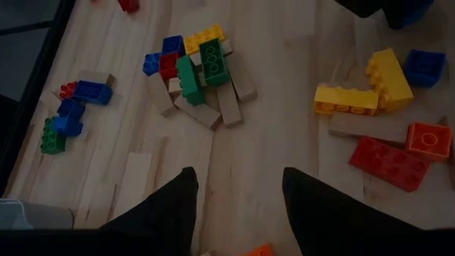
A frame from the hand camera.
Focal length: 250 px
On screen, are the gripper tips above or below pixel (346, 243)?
Above
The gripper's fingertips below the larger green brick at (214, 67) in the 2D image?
Yes
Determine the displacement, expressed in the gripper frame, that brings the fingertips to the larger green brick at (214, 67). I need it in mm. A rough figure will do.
Left: 19 mm, up: 33 mm and forward: 257 mm
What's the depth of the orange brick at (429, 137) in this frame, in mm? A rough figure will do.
247 mm
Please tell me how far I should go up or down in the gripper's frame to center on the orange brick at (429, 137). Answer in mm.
Down: 28 mm
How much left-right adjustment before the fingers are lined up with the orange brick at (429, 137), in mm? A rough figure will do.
Right: 202 mm
